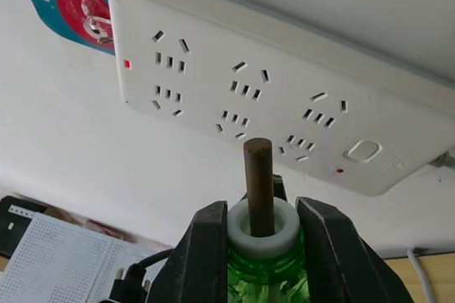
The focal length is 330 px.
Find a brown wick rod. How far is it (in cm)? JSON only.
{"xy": [257, 147], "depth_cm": 7.9}
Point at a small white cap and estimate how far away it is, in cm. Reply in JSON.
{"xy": [277, 245], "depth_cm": 8.6}
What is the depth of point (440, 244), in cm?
38.4
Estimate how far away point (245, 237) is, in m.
0.087
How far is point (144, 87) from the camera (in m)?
0.195
